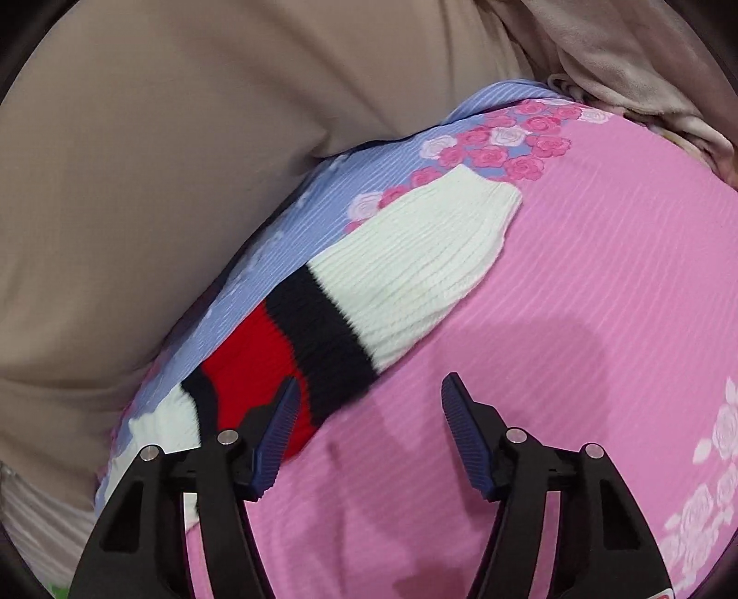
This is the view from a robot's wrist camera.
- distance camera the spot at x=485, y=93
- That's 235 mm.
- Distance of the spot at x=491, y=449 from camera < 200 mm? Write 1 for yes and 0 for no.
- 1
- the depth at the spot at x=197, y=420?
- Its depth is about 235 mm.
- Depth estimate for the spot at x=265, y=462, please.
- 73 mm or so.
